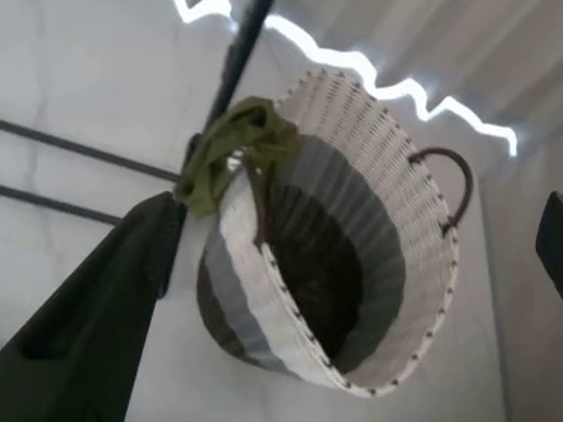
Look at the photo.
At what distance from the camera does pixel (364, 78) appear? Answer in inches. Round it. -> About 60 in.
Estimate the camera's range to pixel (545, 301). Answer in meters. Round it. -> About 1.18 m.
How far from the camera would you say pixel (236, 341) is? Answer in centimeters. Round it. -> About 89 cm.
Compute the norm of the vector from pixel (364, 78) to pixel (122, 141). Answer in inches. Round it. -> About 30 in.
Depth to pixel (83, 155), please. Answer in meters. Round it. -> About 1.11 m.
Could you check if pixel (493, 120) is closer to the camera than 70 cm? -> Nope.
